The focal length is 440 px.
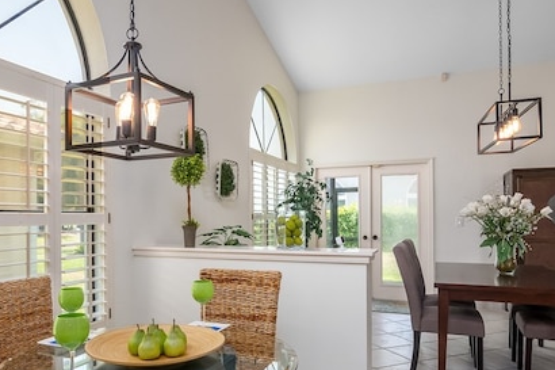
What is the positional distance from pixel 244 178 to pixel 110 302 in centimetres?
246

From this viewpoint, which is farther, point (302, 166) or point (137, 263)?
point (302, 166)

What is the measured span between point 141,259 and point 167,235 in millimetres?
463

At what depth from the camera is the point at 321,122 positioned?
703 centimetres

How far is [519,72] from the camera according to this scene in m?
6.26

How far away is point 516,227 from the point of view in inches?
154

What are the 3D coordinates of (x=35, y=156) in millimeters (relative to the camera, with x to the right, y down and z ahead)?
(-1365, -161, 2376)

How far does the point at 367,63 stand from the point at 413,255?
10.8 feet

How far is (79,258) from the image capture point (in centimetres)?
261

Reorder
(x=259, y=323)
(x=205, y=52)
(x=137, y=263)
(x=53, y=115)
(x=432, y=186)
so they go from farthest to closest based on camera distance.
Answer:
(x=432, y=186) → (x=205, y=52) → (x=137, y=263) → (x=53, y=115) → (x=259, y=323)

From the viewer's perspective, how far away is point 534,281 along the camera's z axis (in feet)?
11.3

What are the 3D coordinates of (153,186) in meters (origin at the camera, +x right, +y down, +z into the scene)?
(-0.96, 0.01, 3.33)

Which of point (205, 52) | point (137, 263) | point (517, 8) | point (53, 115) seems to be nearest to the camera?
point (53, 115)

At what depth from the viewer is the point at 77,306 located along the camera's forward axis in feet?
4.91

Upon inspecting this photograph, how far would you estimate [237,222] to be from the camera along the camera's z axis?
4696 mm

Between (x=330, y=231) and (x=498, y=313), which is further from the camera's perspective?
(x=330, y=231)

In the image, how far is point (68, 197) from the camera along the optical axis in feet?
8.52

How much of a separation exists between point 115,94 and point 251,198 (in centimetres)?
244

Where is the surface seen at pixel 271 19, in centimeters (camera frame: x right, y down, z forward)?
(-10, -199, 553)

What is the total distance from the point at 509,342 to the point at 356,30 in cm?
386

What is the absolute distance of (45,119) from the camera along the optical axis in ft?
7.92

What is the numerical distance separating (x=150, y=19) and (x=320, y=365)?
2.77 metres

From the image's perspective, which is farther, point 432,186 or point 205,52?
point 432,186
